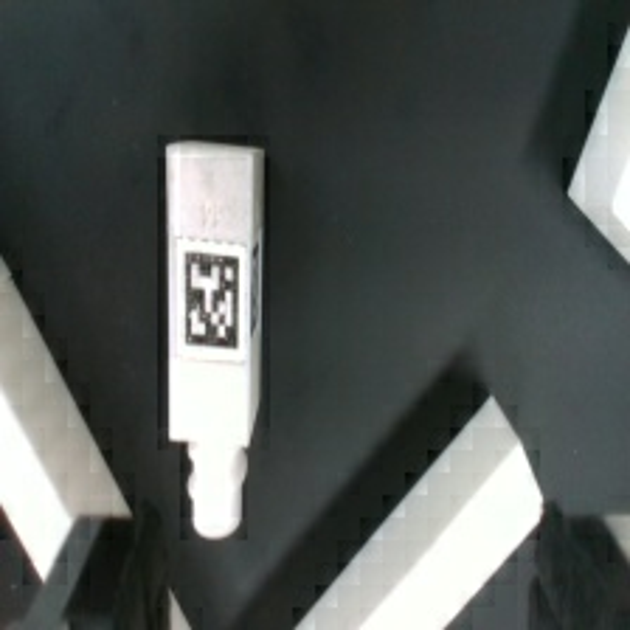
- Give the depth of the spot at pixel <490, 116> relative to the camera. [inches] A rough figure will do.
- 7 inches
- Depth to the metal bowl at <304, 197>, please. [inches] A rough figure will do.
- no metal bowl in view
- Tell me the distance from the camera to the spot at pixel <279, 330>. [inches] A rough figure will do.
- 8 inches
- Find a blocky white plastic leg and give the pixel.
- <215, 296>
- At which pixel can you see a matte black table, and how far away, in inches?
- <395, 170>, 7 inches
